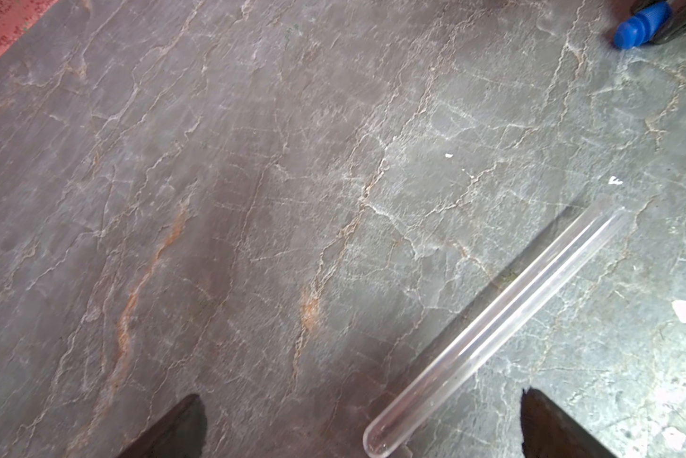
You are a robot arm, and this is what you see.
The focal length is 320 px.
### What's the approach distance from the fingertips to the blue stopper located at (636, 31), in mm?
126mm

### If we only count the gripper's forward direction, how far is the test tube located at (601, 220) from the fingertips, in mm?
75mm

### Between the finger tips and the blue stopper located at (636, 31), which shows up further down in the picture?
the finger tips

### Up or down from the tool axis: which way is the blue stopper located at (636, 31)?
up

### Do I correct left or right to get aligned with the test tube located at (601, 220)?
right

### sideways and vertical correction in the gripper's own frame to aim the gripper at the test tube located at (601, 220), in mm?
right 113mm, then up 22mm

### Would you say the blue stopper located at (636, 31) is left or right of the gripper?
right

